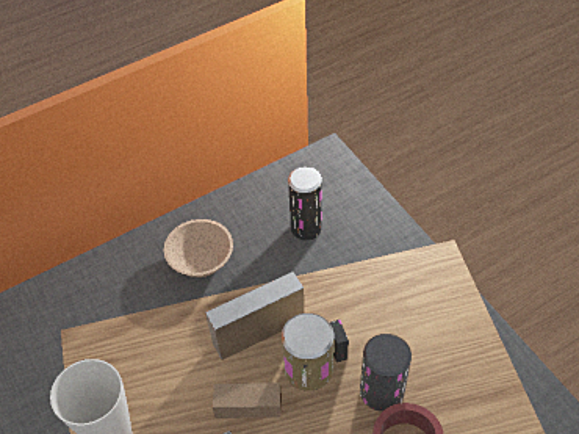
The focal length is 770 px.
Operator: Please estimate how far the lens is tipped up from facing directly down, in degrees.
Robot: 38°
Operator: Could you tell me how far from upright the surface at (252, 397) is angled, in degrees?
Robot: 90°
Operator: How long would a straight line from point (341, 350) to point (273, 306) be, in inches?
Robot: 4.8 inches
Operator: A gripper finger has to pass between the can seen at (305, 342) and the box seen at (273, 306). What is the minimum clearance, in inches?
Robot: 1.7 inches
